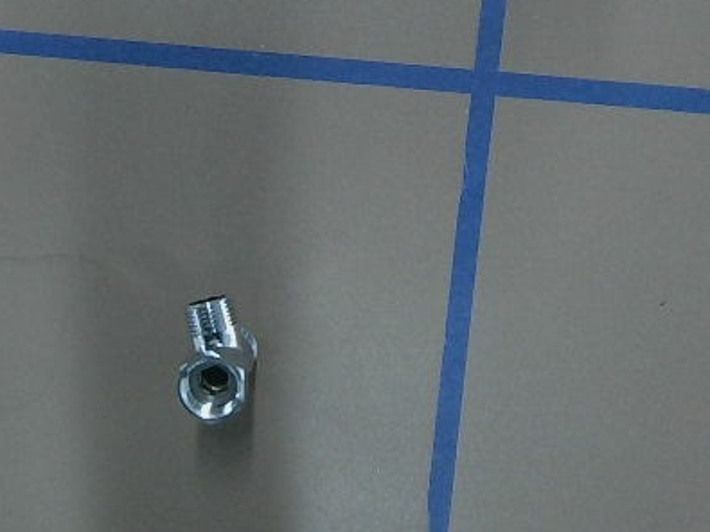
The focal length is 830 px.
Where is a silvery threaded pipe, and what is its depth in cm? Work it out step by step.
Pixel: (216, 378)
Endpoints: (210, 423), (226, 298)
Size in pixels = √((226 - 210)² + (423 - 298)²) = 126 px
Physical size ≈ 4.7 cm
Distance from the camera = focal length × physical size / size in pixels = 830 × 4.7 / 126 = 31.0 cm
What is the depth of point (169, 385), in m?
0.359
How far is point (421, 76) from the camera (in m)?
0.343
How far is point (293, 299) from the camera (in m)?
0.353
